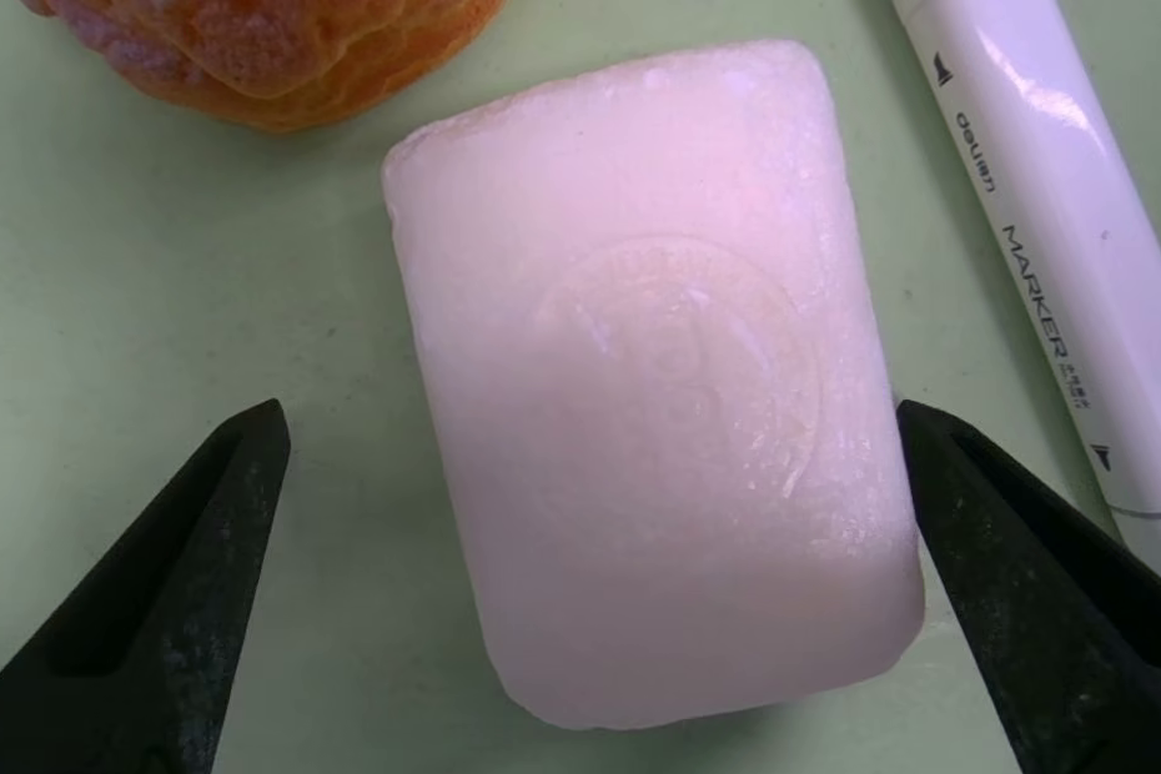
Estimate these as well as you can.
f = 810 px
Q1. Does the white soap bar surpass 5 inches in width?
A1. no

Q2. Can u tell how long the white soap bar is
Answer in a sentence.
A2. From one end to the other, the white soap bar is roughly 3.3 inches.

